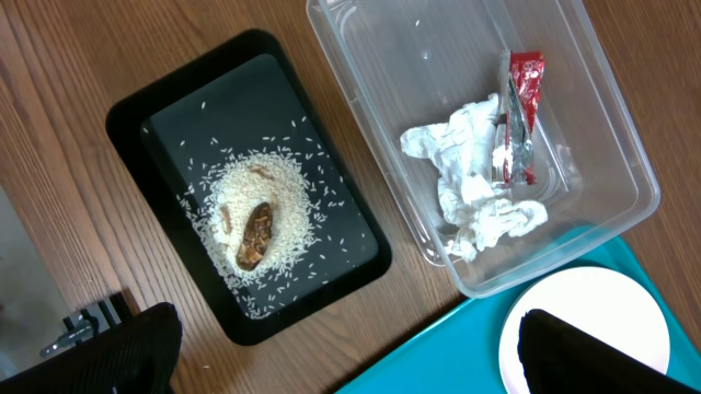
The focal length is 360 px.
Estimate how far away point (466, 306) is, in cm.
39.6
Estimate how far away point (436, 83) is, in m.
0.378
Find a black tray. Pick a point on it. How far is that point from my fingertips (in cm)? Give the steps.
Where the fingertips would meet: pixel (348, 324), depth ~ 9.5 cm
Black tray: pixel (239, 80), depth ~ 36.8 cm
Forward = object depth - fingertip depth = 36.8 - 9.5 = 27.3 cm
Right of the fingertips ~ -11.6 cm
Down from the fingertips ~ -15.6 cm
Straight-line distance = sqrt(forward**2 + right**2 + down**2) = sqrt(27.3**2 + (-11.6)**2 + (-15.6)**2) = 33.5 cm
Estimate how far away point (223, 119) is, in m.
0.370
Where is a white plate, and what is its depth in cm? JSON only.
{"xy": [589, 296], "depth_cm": 39.3}
